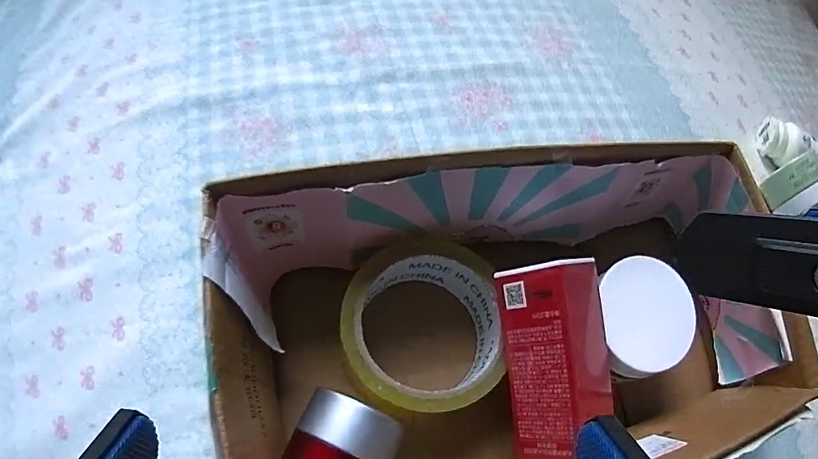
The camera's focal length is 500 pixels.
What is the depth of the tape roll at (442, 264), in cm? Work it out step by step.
True span ≈ 9.2 cm
Opposite edges: (409, 241), (430, 412)
Apparent span = √((430 - 409)² + (412 - 241)²) = 172 px
Distance from the camera = focal length · true span / apparent span = 500 · 9.2 / 172 = 26.7 cm
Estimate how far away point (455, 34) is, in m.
0.38
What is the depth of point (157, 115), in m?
0.34
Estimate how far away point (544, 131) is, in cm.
34.6
